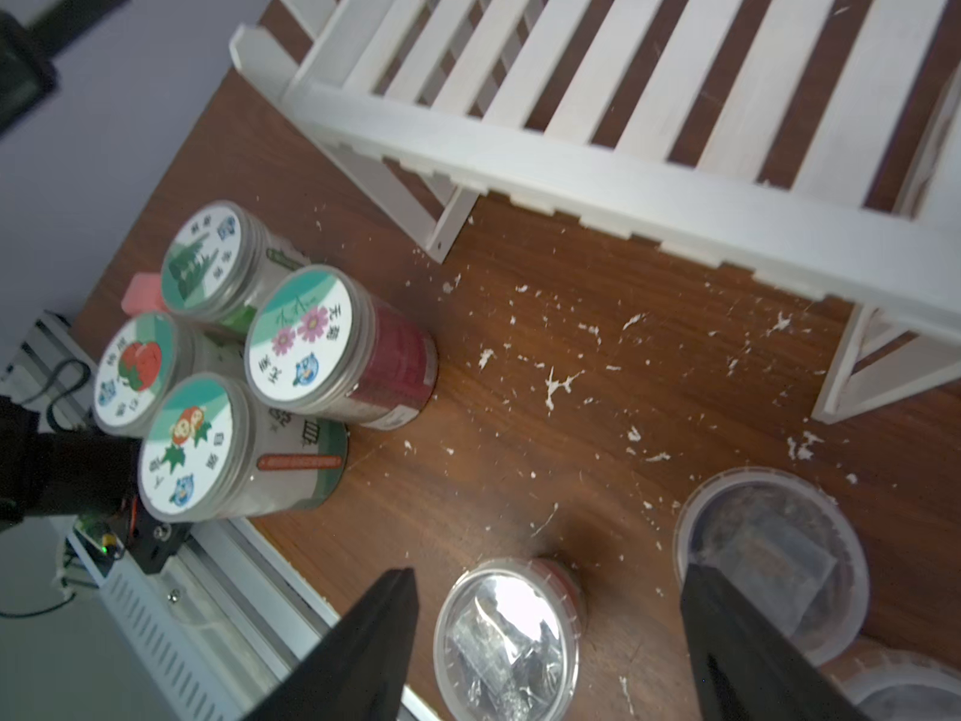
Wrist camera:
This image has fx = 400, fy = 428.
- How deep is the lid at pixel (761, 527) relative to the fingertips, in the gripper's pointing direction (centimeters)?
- 6.4 cm
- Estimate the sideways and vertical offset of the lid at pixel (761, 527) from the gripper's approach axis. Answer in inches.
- Right: 3.6 in, down: 1.9 in
